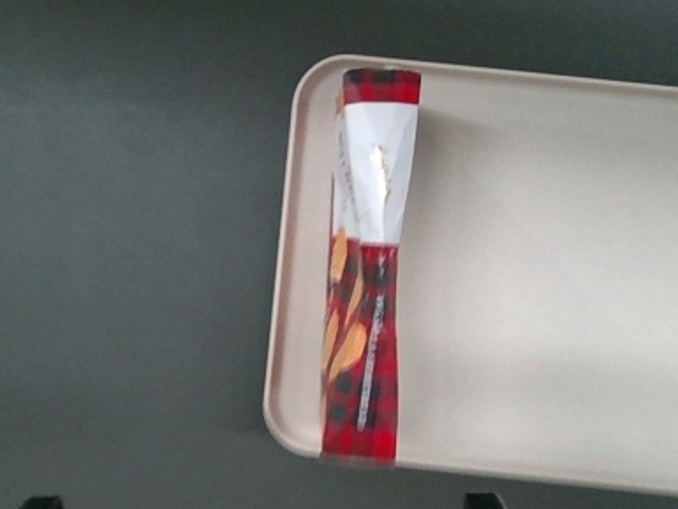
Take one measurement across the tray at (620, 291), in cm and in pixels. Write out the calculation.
Real span ~ 27.0 cm
Edges: (549, 480), (589, 79)
Span in the image = sqrt((589 - 549)**2 + (480 - 79)**2) = 403 px
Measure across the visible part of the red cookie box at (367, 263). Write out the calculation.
Real span ~ 20.8 cm
Edges: (355, 459), (380, 68)
Span in the image = sqrt((380 - 355)**2 + (459 - 68)**2) = 392 px
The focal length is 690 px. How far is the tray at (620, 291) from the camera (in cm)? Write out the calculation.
Distance from the camera = focal length * real span / span in the image = 690 * 27.0 / 403 = 46.2 cm
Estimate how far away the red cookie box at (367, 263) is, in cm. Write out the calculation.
Distance from the camera = focal length * real span / span in the image = 690 * 20.8 / 392 = 36.6 cm
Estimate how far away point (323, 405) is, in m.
0.415
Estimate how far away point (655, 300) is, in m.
0.453
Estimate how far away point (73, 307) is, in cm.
47.3
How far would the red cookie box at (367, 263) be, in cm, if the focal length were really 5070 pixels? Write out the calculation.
Distance from the camera = focal length * real span / span in the image = 5070 * 20.8 / 392 = 269.0 cm
